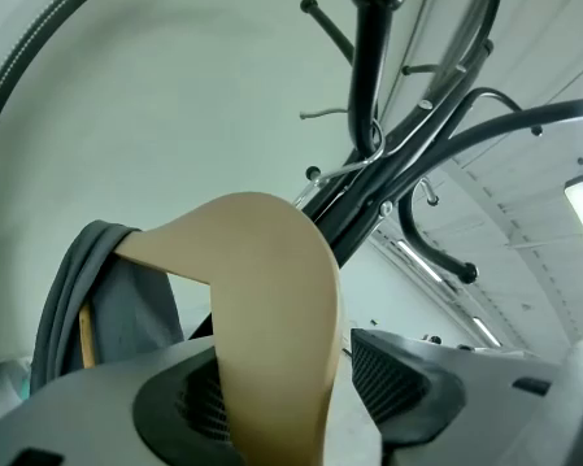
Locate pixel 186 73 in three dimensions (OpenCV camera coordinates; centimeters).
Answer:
(-19.7, -29.7, 28.6)

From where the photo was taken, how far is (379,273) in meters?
3.812

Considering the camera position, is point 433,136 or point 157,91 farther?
point 157,91

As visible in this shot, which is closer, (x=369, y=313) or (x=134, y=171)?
(x=134, y=171)

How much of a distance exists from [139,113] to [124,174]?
127mm

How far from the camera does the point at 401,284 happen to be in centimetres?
366.2

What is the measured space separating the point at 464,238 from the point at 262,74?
294.1 centimetres

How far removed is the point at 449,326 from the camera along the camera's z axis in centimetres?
319.5

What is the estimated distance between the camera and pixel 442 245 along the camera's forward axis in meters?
2.671

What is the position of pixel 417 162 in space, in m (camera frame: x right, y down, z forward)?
(0.097, -0.056, 0.132)

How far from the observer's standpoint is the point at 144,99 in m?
0.261

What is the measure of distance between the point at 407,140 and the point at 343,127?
98.2 cm

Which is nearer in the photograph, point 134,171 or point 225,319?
point 225,319

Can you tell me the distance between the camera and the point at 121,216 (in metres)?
0.379

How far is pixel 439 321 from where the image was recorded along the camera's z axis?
3.263 meters

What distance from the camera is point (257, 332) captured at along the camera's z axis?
0.212 ft

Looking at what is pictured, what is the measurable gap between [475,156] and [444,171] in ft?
1.023
